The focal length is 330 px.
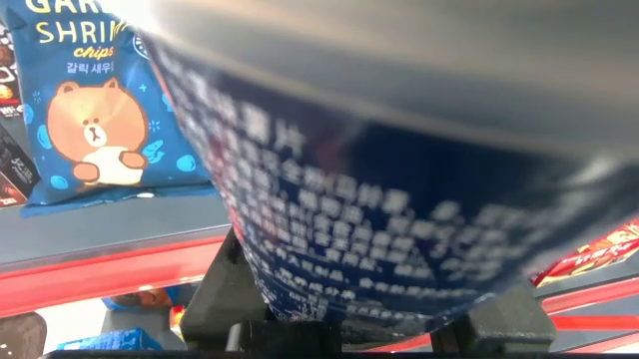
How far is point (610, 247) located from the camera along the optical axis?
2.067ft

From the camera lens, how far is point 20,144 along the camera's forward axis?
0.32 m

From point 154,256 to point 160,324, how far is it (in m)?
0.42

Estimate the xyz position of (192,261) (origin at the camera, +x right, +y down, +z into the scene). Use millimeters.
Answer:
(-118, 71, 296)

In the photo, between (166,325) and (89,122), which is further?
(166,325)

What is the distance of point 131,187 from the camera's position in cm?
30.9

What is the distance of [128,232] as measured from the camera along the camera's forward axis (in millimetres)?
296

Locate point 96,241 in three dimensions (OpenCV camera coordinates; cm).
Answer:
(-20.2, 5.2, 28.9)

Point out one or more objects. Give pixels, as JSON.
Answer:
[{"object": "dark blue printed can", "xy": [399, 199]}]

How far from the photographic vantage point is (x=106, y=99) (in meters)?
0.26

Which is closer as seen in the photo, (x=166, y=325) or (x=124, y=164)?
(x=124, y=164)

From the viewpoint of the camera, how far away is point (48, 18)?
10.21 inches

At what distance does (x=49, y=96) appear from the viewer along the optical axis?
26.2cm

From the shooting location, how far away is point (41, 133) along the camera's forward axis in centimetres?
27.2

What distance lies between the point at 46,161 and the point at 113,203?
6.5cm

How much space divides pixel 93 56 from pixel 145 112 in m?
0.06

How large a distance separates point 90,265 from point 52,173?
88mm
